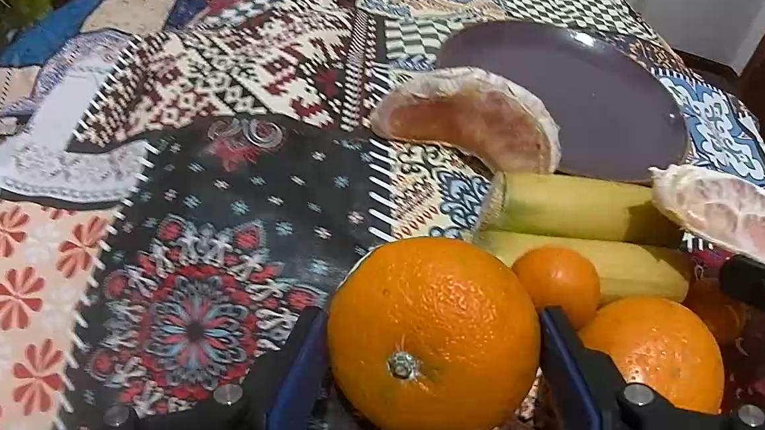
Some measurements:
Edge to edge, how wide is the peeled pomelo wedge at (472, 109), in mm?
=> 45
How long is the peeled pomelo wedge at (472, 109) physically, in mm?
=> 95
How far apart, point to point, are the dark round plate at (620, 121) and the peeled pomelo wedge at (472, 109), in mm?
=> 136
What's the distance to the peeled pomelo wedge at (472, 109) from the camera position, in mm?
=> 214
